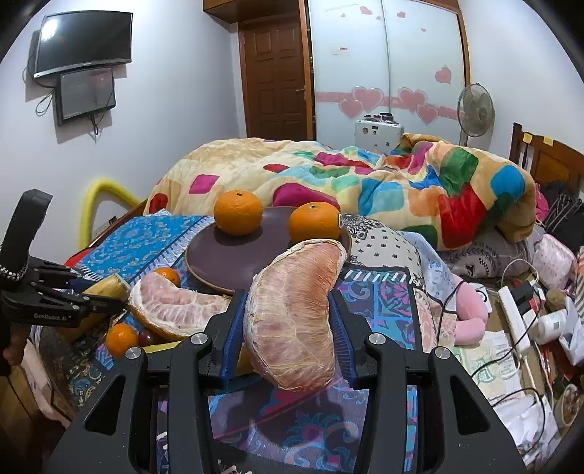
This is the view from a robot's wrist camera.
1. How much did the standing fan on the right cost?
The photo can't show what the fan cost, so I can't tell.
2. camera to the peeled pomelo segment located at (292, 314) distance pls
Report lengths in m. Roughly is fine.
0.10
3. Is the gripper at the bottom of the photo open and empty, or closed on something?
Closed on something
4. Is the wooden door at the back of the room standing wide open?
No, the wooden door is shut.
